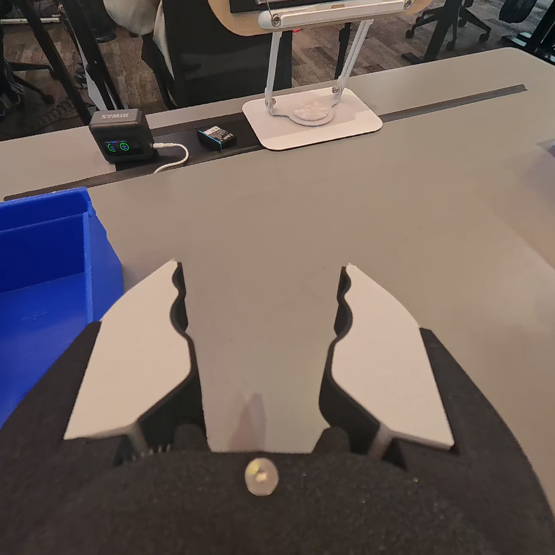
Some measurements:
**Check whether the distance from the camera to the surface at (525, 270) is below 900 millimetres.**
Yes

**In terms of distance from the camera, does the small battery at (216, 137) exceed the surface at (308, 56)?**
No

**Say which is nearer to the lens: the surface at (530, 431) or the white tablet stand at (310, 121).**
surface at (530, 431)

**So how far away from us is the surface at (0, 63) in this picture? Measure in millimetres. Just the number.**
1271

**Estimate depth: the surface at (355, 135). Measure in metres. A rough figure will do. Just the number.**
0.49

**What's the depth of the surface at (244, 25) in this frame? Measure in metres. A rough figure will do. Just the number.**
0.36

